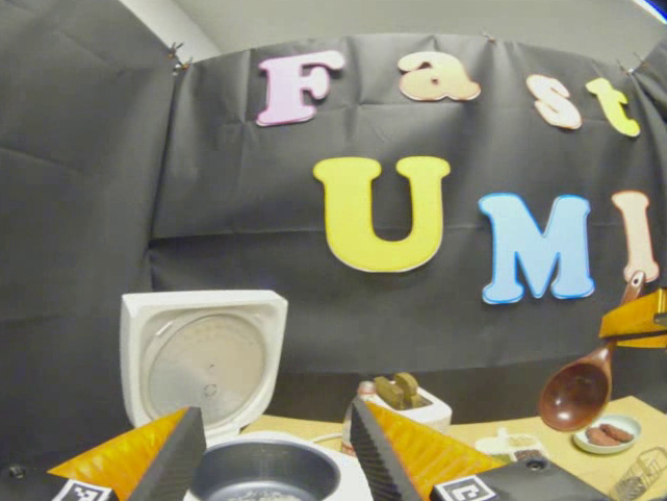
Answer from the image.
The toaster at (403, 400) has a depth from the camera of 61 centimetres.
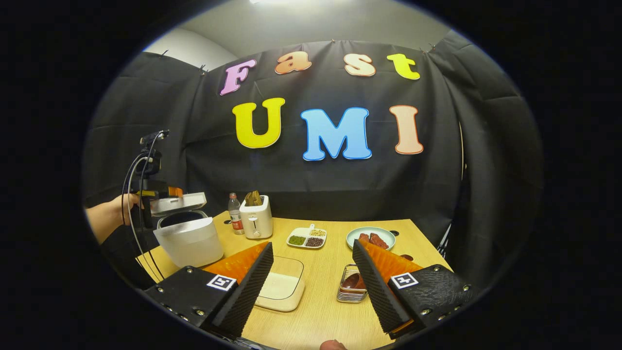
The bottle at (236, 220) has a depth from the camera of 61 centimetres.
